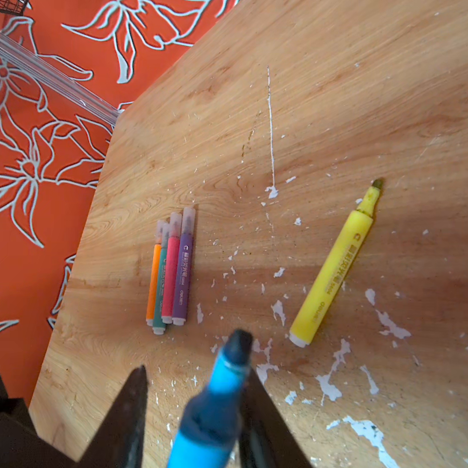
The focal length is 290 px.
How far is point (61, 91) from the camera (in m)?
0.785
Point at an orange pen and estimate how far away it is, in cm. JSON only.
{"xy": [159, 225], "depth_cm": 41.2}
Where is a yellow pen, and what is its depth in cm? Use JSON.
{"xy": [359, 221], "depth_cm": 19.9}
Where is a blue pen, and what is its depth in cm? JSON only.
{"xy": [211, 419], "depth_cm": 7.0}
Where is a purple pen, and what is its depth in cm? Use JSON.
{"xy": [188, 219], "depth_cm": 36.7}
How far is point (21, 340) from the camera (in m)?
0.642
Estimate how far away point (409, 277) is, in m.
0.177
